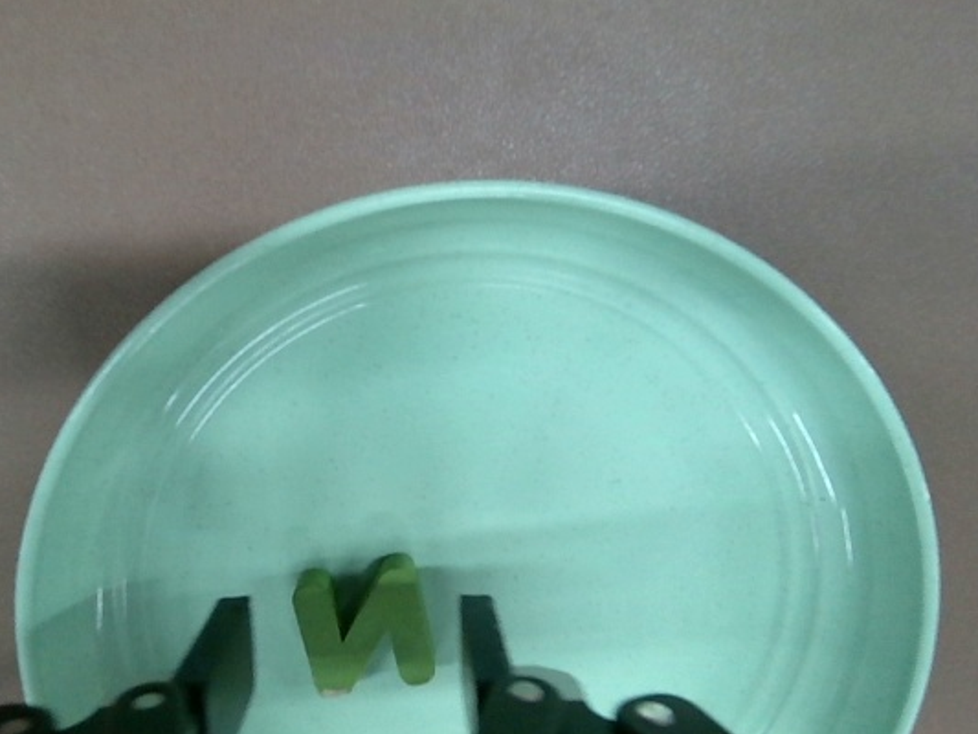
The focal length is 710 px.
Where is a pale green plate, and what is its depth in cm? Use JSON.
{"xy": [553, 393], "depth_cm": 16.2}
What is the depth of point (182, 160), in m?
0.15
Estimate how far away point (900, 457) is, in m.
0.14
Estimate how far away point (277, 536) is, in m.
0.17
